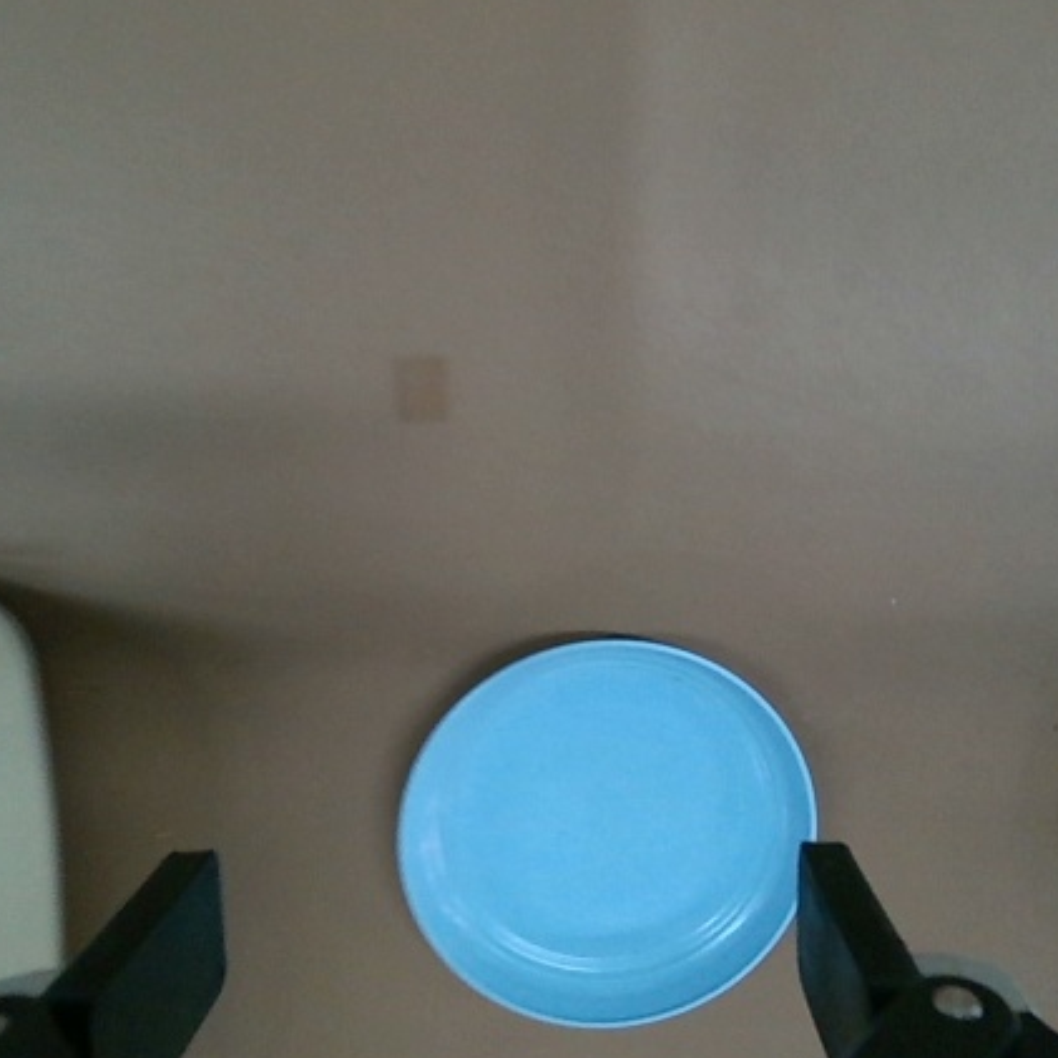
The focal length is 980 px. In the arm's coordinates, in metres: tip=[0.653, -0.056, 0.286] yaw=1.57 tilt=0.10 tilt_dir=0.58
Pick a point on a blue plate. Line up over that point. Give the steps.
Blue plate: pixel (606, 823)
Spot straight below the gripper: (520, 524)
Offset right in the picture ≈ 0.037 m
Offset up in the picture ≈ -0.148 m
Picture right, in the arm's axes = (cos(yaw), sin(yaw)) = (cos(1.57), sin(1.57)) = (0.001, 1.000)
Picture up, in the arm's axes = (-sin(yaw), cos(yaw)) = (-1.000, 0.001)
Move = offset right × picture right + offset up × picture up = 0.037 × (0.001, 1.000) + (-0.148) × (-1.000, 0.001) = (0.148, 0.037) m
Goal = tip + move = (0.653, -0.056) + (0.148, 0.037) = (0.801, -0.019) m
Distance to move = √(0.148² + 0.037²) = 0.153 m
Already lined up (within 0.02 m)? 0.153 ≥ 0.02, so no
